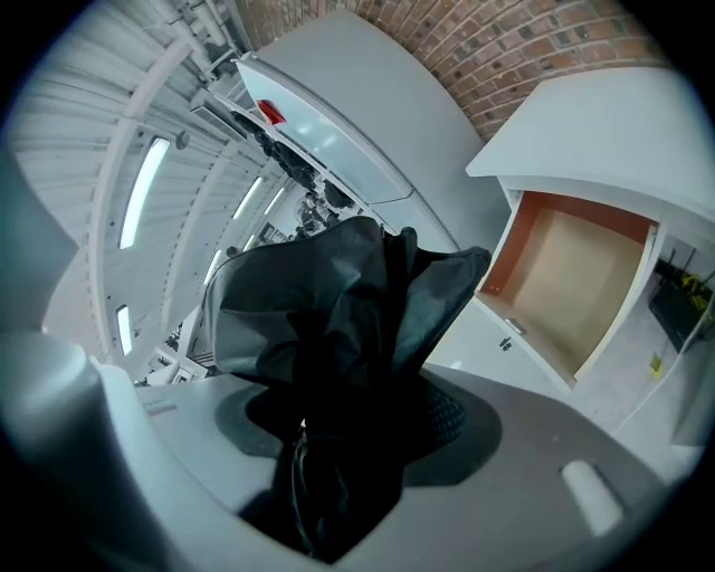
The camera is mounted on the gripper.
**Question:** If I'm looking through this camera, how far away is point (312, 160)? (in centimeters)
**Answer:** 89.9 cm

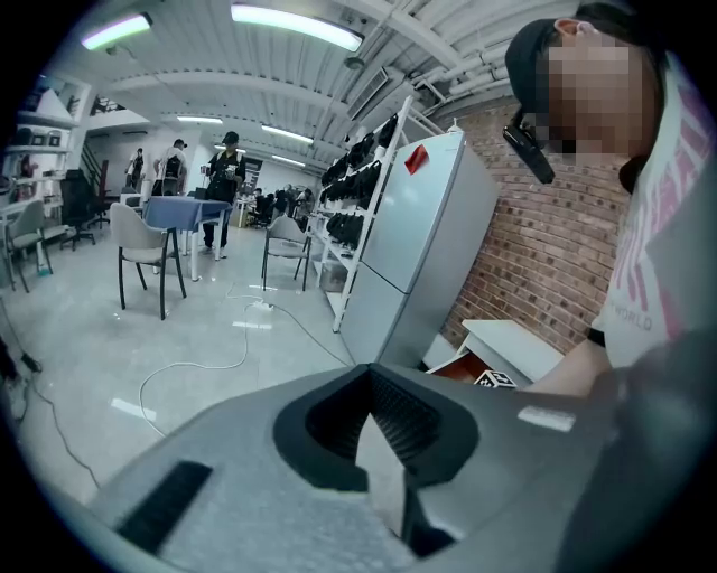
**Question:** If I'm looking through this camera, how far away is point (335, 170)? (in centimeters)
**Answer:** 238.5 cm

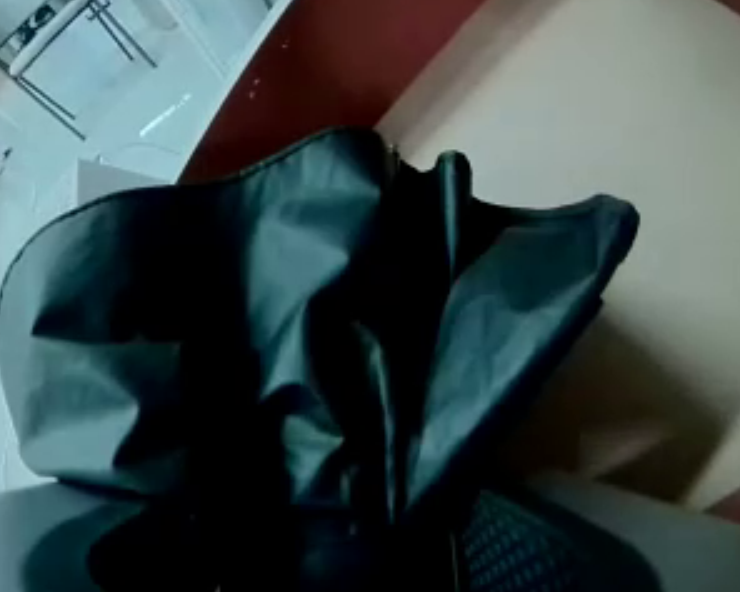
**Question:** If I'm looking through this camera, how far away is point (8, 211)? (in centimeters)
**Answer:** 136.6 cm

